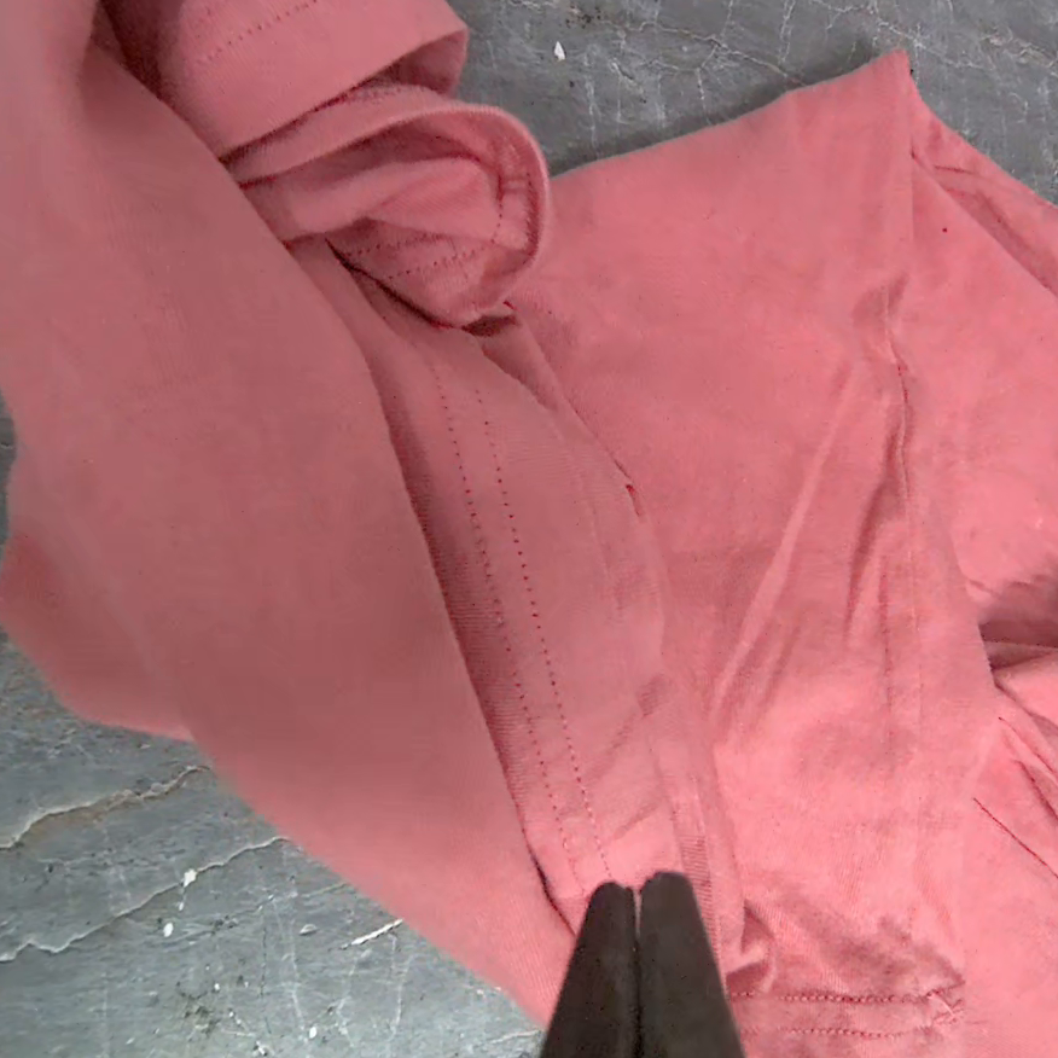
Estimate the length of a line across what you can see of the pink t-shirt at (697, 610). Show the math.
Real size ≈ 25.2 cm
Opposite edges: (536, 1012), (910, 80)
Apparent size = √((910 − 536)² + (1012 − 80)²) = 1004 px
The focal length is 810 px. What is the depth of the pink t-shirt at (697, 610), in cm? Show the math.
Distance = focal length × real size / apparent size = 810 × 25.2 / 1004 = 20.3 cm
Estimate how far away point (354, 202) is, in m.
0.153
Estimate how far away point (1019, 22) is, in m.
0.292
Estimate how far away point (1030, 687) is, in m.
0.221
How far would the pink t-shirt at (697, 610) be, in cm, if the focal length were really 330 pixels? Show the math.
Distance = focal length × real size / apparent size = 330 × 25.2 / 1004 = 8.3 cm
